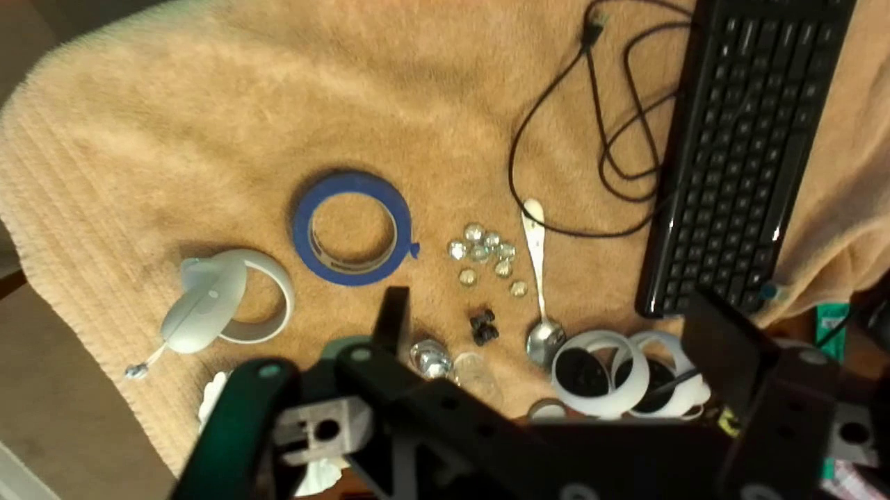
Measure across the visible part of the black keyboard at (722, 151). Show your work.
Physical size ≈ 13.5 cm
Endpoints: (669, 139), (803, 170)
Size in the image = √((803 − 669)² + (170 − 139)²) = 138 px
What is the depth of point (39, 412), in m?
1.50
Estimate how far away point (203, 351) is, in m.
0.53
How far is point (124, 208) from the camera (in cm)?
46.8
